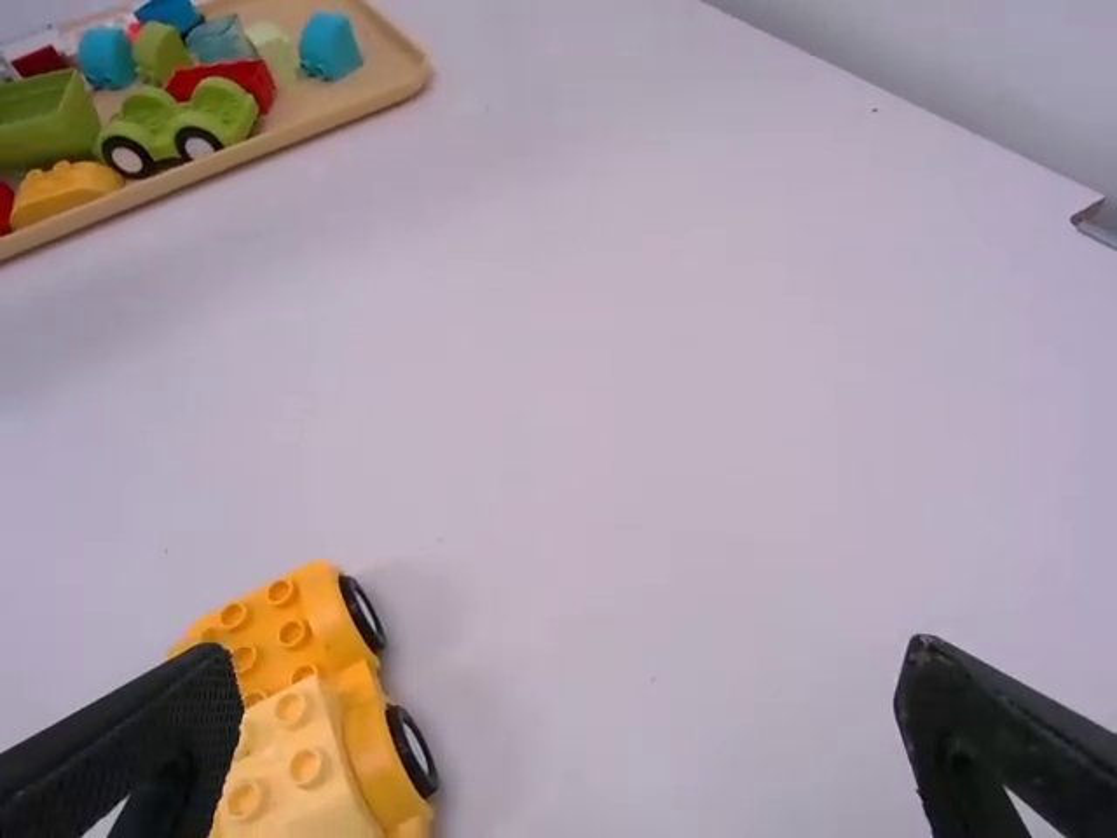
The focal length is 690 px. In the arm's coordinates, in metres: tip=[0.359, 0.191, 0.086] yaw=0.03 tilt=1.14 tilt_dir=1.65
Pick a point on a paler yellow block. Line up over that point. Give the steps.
Paler yellow block: pixel (287, 769)
Spot straight below the gripper: (616, 829)
Gap right in the picture ≈ -0.081 m
Gap up in the picture ≈ 0.009 m
Picture right, in the arm's axes = (cos(yaw), sin(yaw)) = (cos(0.03), sin(0.03)) = (1.000, 0.030)
Picture up, in the arm's axes = (-sin(yaw), cos(yaw)) = (-0.030, 1.000)
Move = gap right × picture right + gap up × picture up = -0.081 × (1.000, 0.030) + 0.009 × (-0.030, 1.000) = (-0.081, 0.007) m
New position = tip + move = (0.359, 0.191) + (-0.081, 0.007) = (0.278, 0.198) m
Distance to move = √((-0.081)² + 0.007²) = 0.081 m
Already lined up (within 0.02 m)? 0.081 ≥ 0.02, so no
